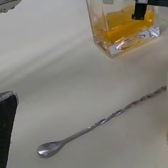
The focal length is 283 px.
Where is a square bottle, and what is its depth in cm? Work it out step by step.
Pixel: (122, 27)
Endpoints: (90, 26), (156, 22)
Apparent size = sqrt((156 - 90)**2 + (26 - 22)**2) = 66 px
Physical size ~ 9.6 cm
Depth = focal length * physical size / apparent size = 283 * 9.6 / 66 = 41.2 cm
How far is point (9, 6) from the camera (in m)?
0.27
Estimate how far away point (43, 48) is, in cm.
45.1
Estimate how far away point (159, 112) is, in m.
0.32
